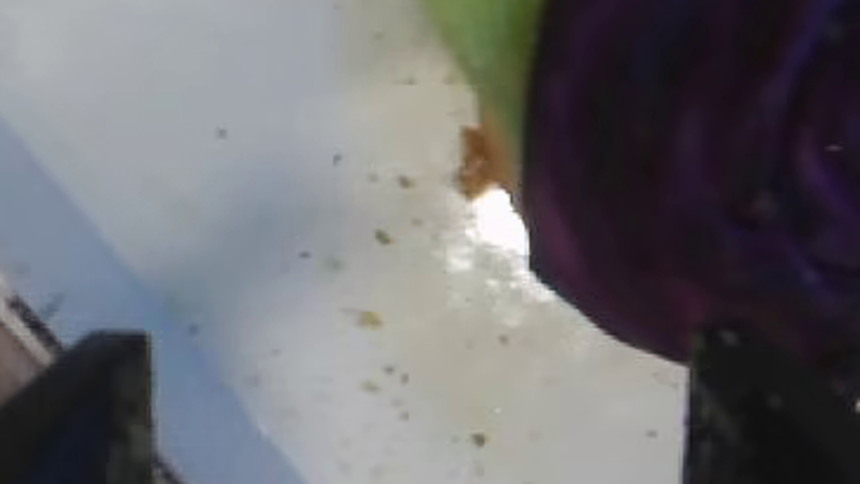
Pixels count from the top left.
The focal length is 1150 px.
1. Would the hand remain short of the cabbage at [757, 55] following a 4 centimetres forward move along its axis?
Yes
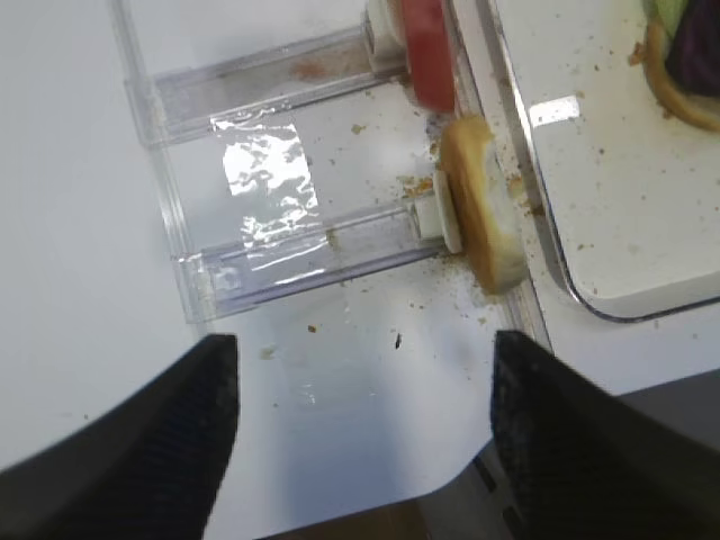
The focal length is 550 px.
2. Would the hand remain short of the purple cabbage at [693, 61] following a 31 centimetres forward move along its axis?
No
